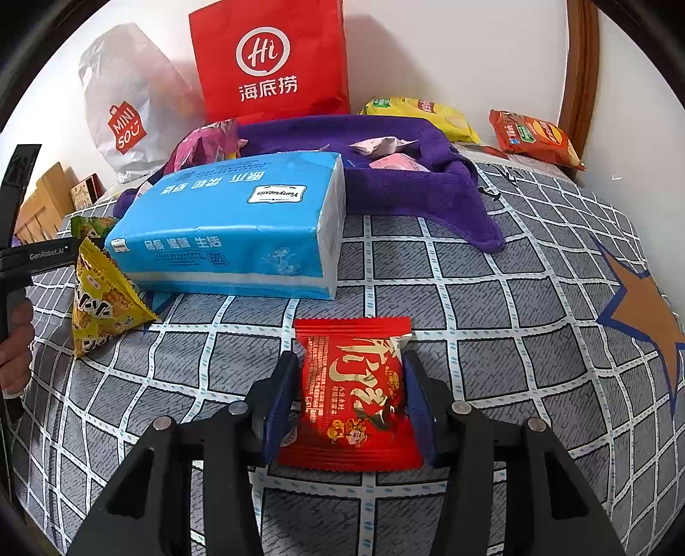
Camera-to-pixel x=565, y=193 range?

23.6 centimeters

Find the depth of pixel x=349, y=418.

9.0 centimeters

How much farther than pixel x=470, y=408 is pixel x=280, y=345 from the camera?

5.7 centimeters

Looking at this photo, what's the depth of pixel x=238, y=367?

12.1 centimeters

Estimate how far from the lens pixel x=282, y=192 is.

11.8 centimeters

how far away is pixel x=257, y=309 from pixel x=238, y=367

3.5 centimeters

Checking: how far is pixel x=257, y=309 from my camera right now?

14.3 centimeters

